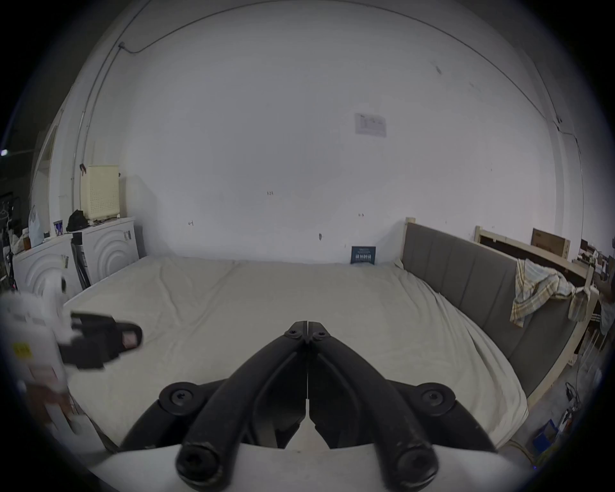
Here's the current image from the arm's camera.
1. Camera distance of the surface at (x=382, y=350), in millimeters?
Approx. 462 millimeters
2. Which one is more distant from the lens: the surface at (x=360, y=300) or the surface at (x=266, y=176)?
The surface at (x=266, y=176)
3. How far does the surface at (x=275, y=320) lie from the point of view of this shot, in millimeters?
Approx. 609 millimeters
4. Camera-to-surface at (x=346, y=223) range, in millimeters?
Approx. 1201 millimeters
